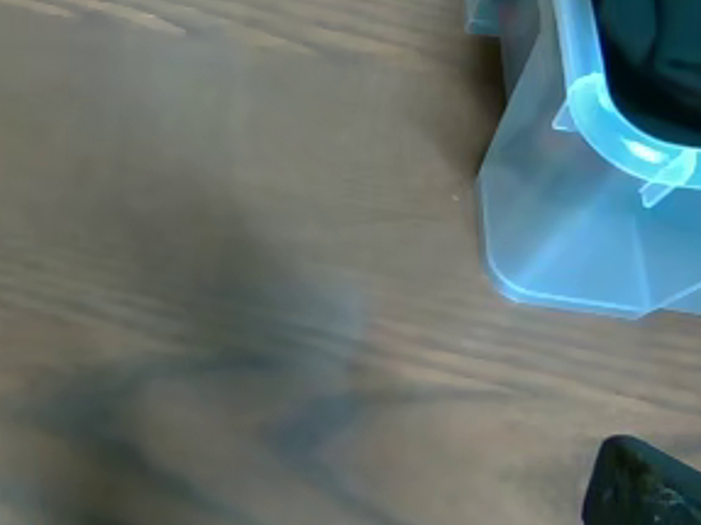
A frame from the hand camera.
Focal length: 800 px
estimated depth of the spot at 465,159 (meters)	0.425
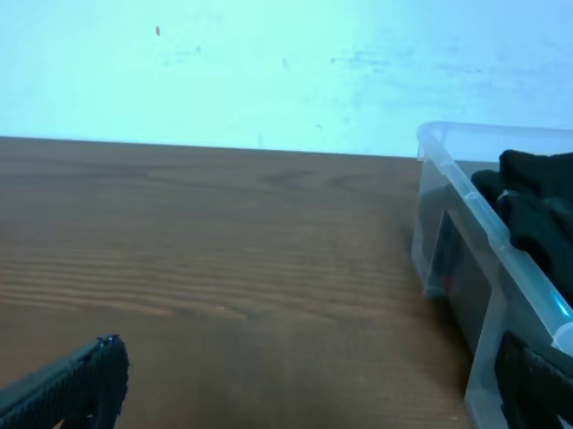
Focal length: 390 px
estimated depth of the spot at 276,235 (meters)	0.426
